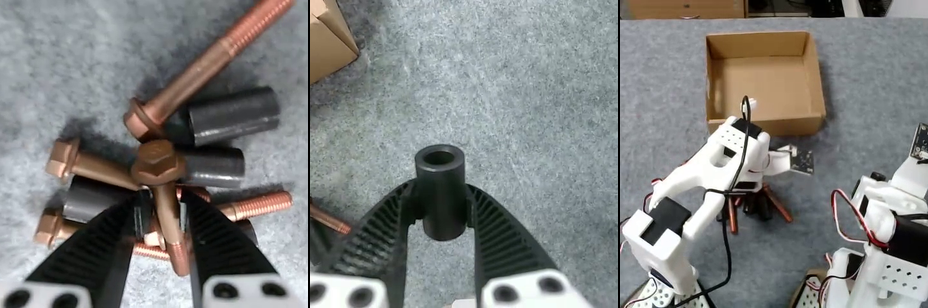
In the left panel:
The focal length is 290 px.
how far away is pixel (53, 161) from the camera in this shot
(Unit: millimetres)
122 millimetres
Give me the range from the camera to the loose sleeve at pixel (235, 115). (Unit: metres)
0.116 metres
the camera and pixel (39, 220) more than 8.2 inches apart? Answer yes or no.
no
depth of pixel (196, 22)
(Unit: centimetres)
11.1 centimetres
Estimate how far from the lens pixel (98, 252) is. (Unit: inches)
3.7 inches
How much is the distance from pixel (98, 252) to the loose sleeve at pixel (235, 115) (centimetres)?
7.2 centimetres
